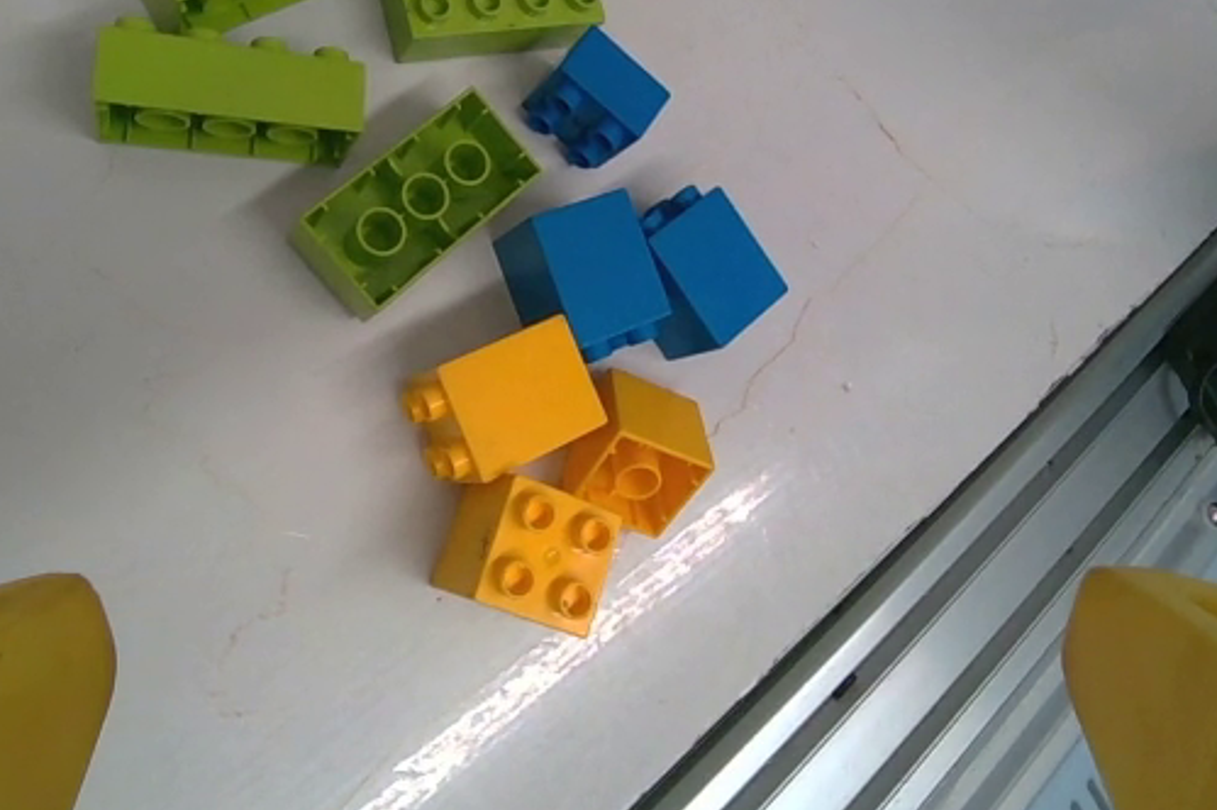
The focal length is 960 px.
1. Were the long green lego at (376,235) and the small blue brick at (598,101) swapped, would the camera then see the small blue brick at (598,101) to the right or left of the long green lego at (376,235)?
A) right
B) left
B
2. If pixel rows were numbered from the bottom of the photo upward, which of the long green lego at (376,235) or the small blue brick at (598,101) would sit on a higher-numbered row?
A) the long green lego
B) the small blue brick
B
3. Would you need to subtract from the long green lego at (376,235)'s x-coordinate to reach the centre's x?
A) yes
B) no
B
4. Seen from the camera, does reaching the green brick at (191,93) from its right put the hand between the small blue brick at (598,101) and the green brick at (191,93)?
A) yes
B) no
A
